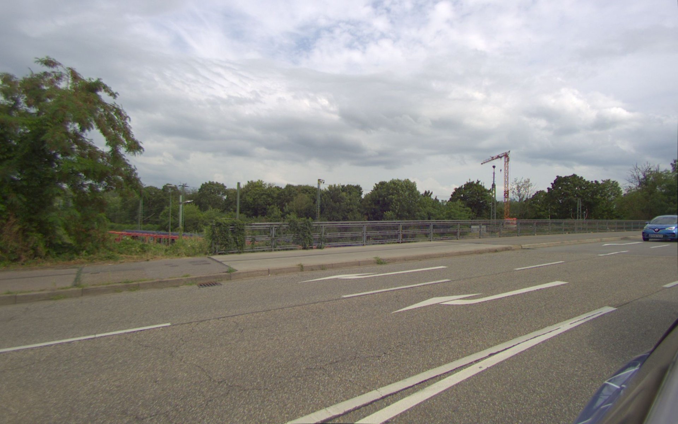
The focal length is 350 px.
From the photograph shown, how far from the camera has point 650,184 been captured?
2194 inches

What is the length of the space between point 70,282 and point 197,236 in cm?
689

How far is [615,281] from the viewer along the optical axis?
774 centimetres

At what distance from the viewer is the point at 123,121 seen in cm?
982

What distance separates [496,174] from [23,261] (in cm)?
4008

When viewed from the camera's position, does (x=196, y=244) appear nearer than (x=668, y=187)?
Yes

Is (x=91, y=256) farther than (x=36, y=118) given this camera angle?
Yes

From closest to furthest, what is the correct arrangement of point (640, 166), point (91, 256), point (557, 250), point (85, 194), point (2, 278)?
point (2, 278) < point (91, 256) < point (85, 194) < point (557, 250) < point (640, 166)

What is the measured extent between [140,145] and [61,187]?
2.37m

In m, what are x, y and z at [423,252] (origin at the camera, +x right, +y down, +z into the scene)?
(3.21, 1.55, 12.66)

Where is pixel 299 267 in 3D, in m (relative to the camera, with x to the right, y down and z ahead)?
(-0.97, 1.59, 9.74)

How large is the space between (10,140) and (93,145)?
2329 millimetres

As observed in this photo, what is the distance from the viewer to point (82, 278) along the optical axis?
730 centimetres

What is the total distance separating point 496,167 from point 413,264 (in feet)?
108

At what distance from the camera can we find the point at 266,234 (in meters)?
13.0

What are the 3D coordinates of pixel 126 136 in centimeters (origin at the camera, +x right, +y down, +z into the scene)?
(-586, -194, 987)

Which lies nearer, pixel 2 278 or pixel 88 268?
pixel 2 278

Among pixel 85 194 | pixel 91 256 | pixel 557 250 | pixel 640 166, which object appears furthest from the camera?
pixel 640 166

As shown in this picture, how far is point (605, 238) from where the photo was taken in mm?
21282

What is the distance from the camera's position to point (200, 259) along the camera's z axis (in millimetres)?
10694

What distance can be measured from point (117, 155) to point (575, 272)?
12508 millimetres

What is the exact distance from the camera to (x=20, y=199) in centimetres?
942

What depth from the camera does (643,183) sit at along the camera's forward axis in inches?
2244
